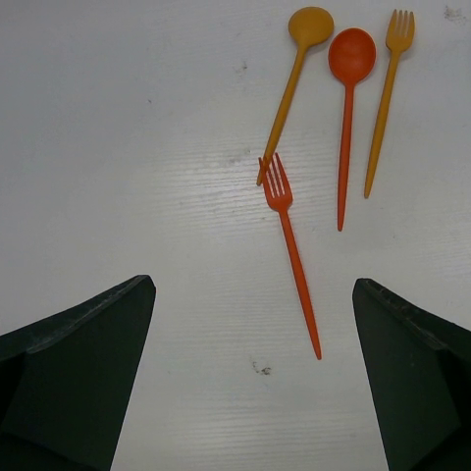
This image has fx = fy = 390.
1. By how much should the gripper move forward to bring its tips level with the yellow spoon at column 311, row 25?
About 28.6 centimetres.
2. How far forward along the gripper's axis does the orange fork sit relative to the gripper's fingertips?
About 16.2 centimetres.
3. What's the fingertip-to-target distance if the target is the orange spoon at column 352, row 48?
About 27.0 centimetres.
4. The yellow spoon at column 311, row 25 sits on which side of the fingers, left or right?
Right.
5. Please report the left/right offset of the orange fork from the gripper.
Right by 1.5 centimetres.
